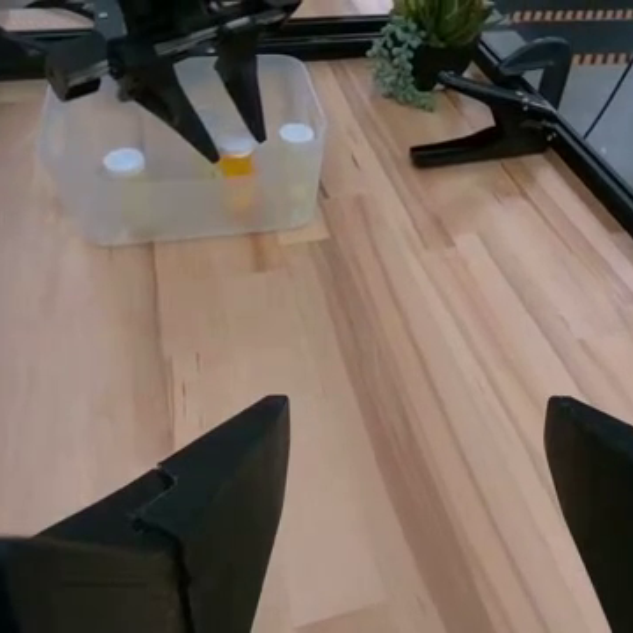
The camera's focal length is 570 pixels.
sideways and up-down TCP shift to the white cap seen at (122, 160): 18.4 centimeters left, then 2.1 centimeters up
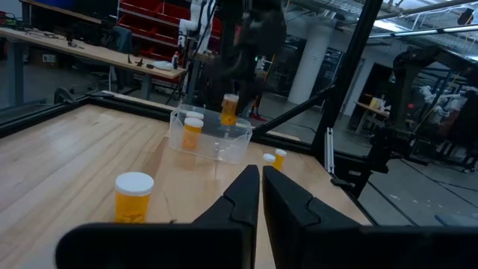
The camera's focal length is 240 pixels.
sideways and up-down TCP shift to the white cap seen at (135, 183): 13.9 centimeters left, then 9.7 centimeters down
